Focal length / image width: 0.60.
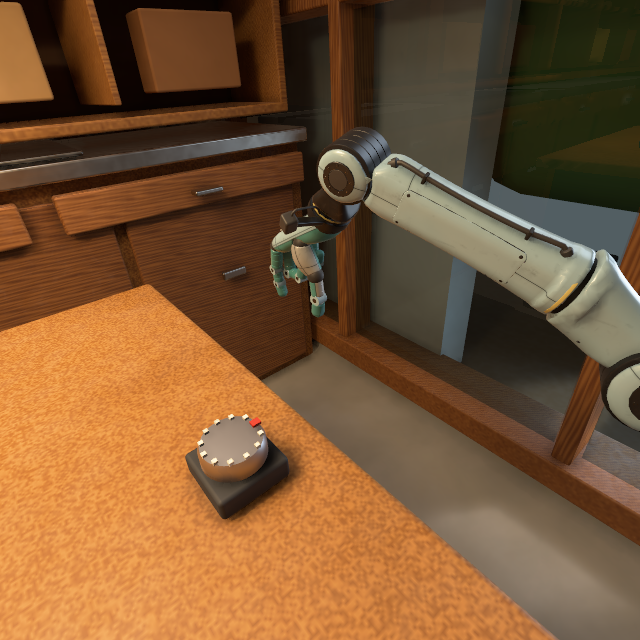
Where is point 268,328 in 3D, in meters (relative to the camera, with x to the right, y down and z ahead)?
(-0.274, 0.045, 2.118)

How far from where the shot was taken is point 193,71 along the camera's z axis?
152.7cm

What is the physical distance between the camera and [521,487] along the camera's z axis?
1616 mm

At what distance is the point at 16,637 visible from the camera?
38.3 centimetres

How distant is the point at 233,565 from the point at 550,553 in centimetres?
143.0

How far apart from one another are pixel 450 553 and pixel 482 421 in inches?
54.73

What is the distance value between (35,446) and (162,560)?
0.988 ft

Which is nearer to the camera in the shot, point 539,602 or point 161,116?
point 539,602

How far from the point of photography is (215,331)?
6.255 feet

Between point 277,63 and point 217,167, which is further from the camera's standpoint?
point 277,63

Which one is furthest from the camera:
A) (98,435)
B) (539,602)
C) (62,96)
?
(62,96)

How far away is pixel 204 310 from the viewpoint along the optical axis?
1825 millimetres

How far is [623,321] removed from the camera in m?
0.42

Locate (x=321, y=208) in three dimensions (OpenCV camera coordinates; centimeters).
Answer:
(0.2, -15.2, 54.2)

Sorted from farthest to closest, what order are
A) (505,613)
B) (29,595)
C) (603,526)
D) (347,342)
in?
(347,342) → (603,526) → (29,595) → (505,613)

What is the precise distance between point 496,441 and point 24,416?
1623 millimetres

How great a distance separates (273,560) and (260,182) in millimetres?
1572

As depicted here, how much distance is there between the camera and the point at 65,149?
4.477ft

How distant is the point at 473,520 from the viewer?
150.8 cm

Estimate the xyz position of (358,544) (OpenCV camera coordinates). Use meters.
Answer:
(0.043, 0.249, 0.441)

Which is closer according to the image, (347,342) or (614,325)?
(614,325)

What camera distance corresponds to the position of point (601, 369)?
47.2 cm

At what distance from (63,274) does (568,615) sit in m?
2.00
